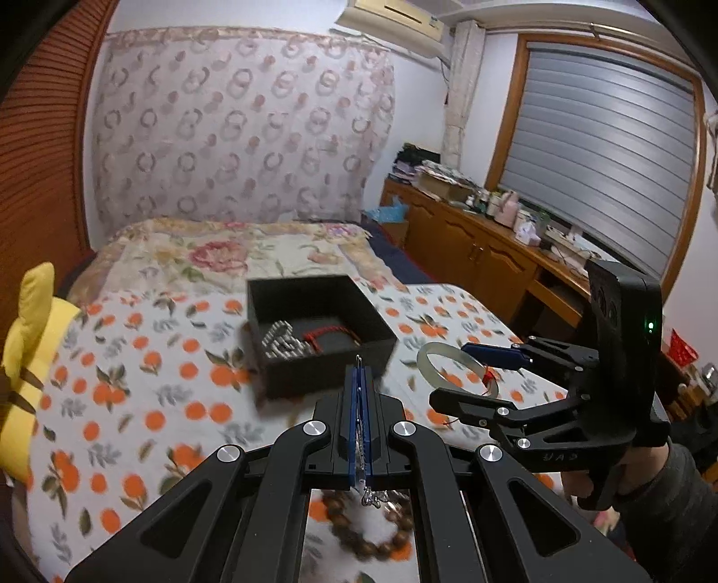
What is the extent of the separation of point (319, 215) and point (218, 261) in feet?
4.381

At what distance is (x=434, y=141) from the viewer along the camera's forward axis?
82.46 inches

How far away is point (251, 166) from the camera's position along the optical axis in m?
1.703

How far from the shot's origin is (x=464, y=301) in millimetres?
491

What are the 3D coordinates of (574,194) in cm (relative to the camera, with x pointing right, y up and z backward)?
(137.0, 70.3, -124.6)

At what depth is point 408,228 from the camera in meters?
2.017

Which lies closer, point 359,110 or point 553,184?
point 553,184

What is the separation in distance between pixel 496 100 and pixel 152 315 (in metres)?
2.404

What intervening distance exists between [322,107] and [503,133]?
135.1 centimetres

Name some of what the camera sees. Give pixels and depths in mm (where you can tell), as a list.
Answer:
- silver bead strand (280,343)
- wooden cabinet (476,250): 1499 mm
- bangle (453,367)
- black open box (313,332): 331 mm
- brown bead bracelet (372,534)
- yellow plush toy (31,358)

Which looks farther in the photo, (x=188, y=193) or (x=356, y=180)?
(x=356, y=180)

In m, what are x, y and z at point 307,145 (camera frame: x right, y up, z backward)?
(-0.382, 1.186, -1.783)

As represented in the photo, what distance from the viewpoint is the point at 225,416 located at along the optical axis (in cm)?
20.9

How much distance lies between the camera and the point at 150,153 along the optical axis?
1269mm

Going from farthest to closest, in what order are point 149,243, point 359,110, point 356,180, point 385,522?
point 356,180, point 359,110, point 149,243, point 385,522

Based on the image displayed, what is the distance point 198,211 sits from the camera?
5.574 ft

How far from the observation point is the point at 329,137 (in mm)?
1805

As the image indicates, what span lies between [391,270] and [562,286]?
3.017 ft
